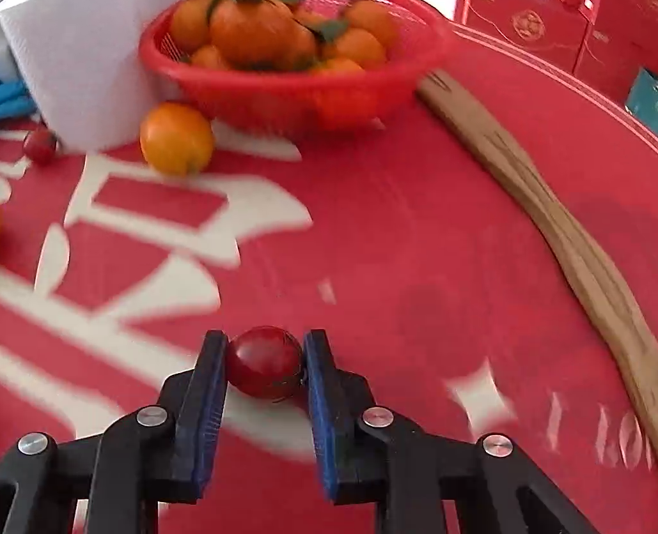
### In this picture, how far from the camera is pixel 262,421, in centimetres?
Close to 10.6 cm.

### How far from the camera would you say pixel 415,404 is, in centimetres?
Its depth is about 11.1 cm.

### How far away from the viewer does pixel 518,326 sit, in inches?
5.0 in, roughly.

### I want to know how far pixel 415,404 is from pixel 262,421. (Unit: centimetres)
Roughly 4.5 cm in a straight line.

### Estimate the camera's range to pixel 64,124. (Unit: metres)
Pixel 64,124 sits about 0.151 m away.

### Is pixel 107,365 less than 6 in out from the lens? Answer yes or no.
yes

